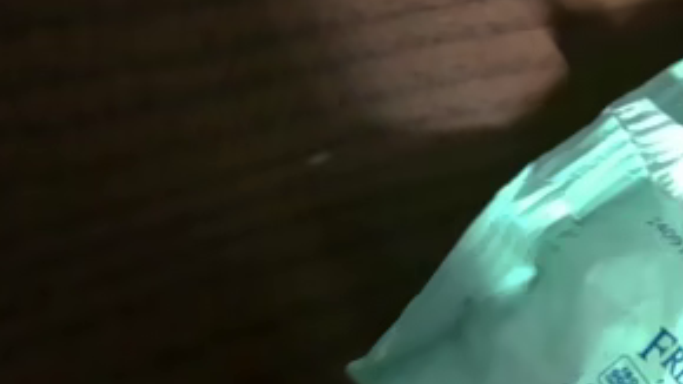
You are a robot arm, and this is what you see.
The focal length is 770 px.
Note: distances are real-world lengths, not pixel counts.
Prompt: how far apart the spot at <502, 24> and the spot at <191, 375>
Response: 0.05 m

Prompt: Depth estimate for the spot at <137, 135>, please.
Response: 0.07 m

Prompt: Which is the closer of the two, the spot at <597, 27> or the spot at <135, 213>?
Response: the spot at <135, 213>

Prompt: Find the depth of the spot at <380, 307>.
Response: 0.08 m

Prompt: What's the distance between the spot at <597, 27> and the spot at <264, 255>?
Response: 0.05 m

